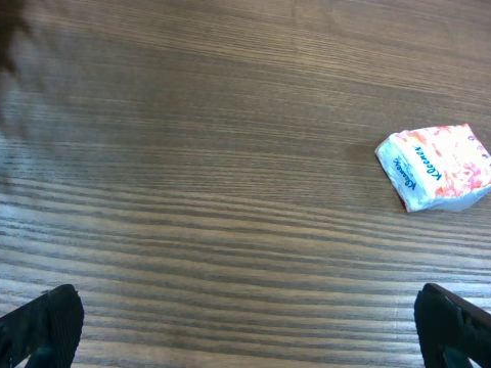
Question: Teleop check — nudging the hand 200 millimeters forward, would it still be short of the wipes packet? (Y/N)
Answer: N.

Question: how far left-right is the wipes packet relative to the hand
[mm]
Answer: Right by 127 millimeters.

